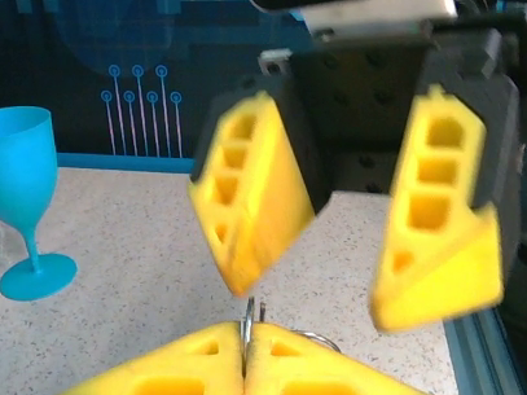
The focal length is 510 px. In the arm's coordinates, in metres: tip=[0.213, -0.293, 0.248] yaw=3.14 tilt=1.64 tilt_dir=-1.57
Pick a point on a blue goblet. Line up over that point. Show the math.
Blue goblet: at (7, 152)
Where the gripper would land: below the picture
Gap right in the picture ≈ -0.198 m
Gap up in the picture ≈ 0.304 m
Picture right, in the arm's axes = (cos(yaw), sin(yaw)) = (cos(3.14), sin(3.14)) = (-1.000, 0.002)
Picture up, in the arm's axes = (-sin(yaw), cos(yaw)) = (-0.002, -1.000)
Move = gap right × picture right + gap up × picture up = -0.198 × (-1.000, 0.002) + 0.304 × (-0.002, -1.000) = (0.197, -0.304) m
New position = tip + move = (0.213, -0.293) + (0.197, -0.304) = (0.410, -0.597) m
Length of the move = √(0.197² + (-0.304)²) = 0.362 m
Lined up before the move (within 0.02 m)? 0.362 ≥ 0.02, so no
